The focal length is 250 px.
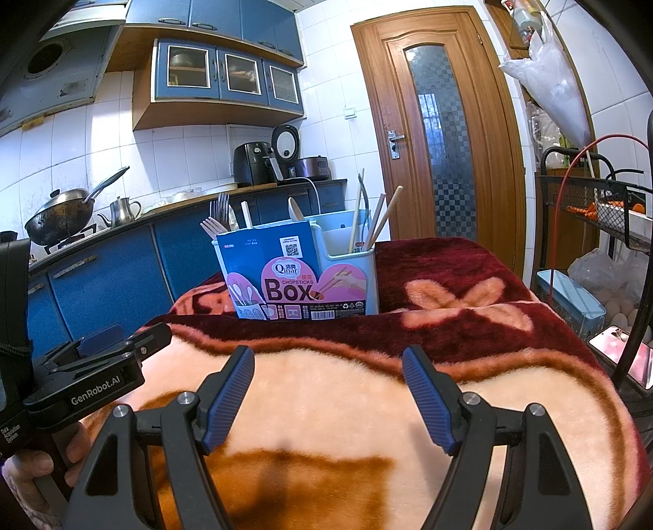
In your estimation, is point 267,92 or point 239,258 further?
point 267,92

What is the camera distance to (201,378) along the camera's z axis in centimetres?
20.3

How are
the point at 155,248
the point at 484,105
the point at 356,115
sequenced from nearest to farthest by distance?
1. the point at 155,248
2. the point at 484,105
3. the point at 356,115

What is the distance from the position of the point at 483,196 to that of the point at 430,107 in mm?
592

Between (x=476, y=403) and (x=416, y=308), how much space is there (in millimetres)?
242

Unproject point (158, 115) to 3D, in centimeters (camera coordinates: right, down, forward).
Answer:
(-81.3, -80.5, 79.0)

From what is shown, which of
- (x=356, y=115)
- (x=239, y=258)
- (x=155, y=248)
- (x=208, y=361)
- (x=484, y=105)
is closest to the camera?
(x=208, y=361)

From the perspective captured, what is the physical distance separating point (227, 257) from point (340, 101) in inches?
61.99

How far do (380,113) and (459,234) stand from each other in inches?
33.99

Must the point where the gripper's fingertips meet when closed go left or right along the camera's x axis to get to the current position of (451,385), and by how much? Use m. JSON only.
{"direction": "right", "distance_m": 0.045}

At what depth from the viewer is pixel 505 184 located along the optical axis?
3.419 ft

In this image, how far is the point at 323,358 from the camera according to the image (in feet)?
0.690

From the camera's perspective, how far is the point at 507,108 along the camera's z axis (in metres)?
0.838

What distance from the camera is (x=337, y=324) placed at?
0.261 m

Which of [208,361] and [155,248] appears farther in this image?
[155,248]

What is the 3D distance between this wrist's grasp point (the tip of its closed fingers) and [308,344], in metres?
0.108

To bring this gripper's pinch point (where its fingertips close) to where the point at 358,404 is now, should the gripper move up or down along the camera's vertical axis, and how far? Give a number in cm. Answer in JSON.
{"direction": "down", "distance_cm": 4.7}

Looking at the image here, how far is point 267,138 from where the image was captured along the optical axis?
1580mm

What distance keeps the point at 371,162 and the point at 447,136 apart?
0.509 m

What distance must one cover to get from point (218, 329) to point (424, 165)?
1.392 metres

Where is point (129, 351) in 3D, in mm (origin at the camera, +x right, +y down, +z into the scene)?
(-123, 42, 115)

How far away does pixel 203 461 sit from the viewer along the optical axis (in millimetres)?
50

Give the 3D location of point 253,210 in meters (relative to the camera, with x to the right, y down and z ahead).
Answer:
(-0.307, -0.301, 0.974)

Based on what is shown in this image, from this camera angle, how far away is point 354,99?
127.7 cm

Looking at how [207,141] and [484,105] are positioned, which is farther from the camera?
[207,141]

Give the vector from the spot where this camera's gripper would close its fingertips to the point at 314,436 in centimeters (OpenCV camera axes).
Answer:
(-0.9, 5.9, 0.7)

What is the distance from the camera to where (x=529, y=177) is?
3.094 ft
